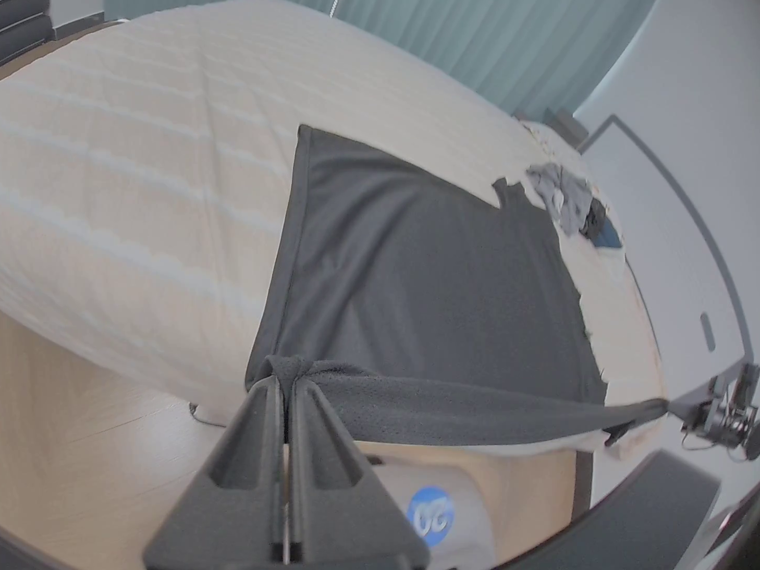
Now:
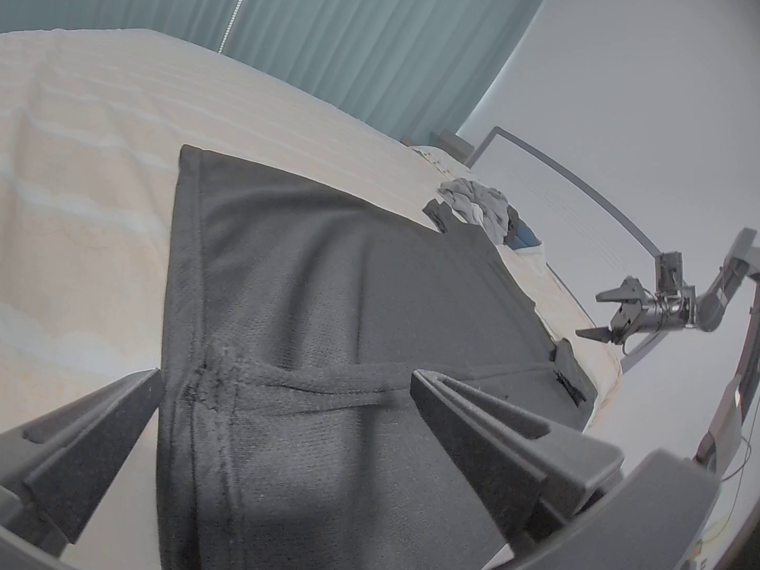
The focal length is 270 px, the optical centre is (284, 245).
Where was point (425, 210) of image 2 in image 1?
[493, 186]
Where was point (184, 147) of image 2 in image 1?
[301, 125]
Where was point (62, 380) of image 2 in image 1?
[244, 225]
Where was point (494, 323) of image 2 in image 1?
[513, 284]
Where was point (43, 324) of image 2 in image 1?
[236, 205]
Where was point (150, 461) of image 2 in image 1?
[274, 259]
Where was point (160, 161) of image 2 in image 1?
[287, 132]
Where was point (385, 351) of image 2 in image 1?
[398, 256]
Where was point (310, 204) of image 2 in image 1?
[380, 167]
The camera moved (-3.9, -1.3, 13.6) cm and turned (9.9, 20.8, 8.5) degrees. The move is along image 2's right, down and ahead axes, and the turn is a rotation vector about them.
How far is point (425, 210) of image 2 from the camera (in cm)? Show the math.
Same point in image 1: (493, 186)
Lens distortion: too large to triangulate
Estimated depth ≈ 45.2 cm
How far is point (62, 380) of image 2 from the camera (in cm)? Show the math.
Same point in image 1: (244, 225)
Lens distortion: too large to triangulate
Estimated depth ≈ 6.9 cm
